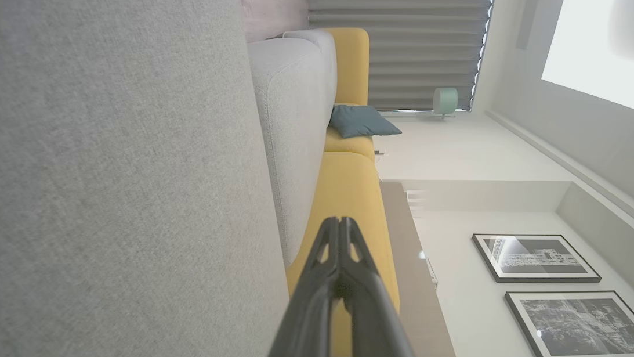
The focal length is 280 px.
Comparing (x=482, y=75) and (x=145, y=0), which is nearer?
(x=145, y=0)

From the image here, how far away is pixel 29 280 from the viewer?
0.12 m

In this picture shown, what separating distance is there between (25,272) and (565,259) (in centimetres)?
222.5

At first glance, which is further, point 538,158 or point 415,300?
point 538,158

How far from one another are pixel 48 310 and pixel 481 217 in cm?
236.4

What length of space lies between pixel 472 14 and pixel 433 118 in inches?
47.46

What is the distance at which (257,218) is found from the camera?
380mm

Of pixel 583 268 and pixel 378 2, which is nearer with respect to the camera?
pixel 583 268

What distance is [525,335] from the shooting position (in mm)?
1177

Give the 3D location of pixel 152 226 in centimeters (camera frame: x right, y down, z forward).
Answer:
(-10.6, 3.1, 18.7)

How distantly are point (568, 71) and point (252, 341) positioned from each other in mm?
3209

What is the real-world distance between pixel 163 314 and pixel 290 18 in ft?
8.58

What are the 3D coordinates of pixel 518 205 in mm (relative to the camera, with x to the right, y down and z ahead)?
(1562, 202, 2059)

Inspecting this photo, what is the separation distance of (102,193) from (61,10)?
8.7 centimetres

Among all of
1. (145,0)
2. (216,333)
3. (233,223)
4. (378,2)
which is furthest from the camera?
(378,2)

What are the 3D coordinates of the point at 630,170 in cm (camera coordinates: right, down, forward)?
(212.2, -6.7, 169.8)

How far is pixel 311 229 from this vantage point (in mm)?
1055

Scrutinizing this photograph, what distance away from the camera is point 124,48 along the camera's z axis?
172mm

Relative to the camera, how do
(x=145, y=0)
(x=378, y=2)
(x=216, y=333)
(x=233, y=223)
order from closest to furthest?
1. (x=145, y=0)
2. (x=216, y=333)
3. (x=233, y=223)
4. (x=378, y=2)

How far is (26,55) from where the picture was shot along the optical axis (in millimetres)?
121

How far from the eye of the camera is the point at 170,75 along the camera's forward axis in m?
0.21

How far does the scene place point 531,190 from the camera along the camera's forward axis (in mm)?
1992

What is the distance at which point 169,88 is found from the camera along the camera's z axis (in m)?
0.21
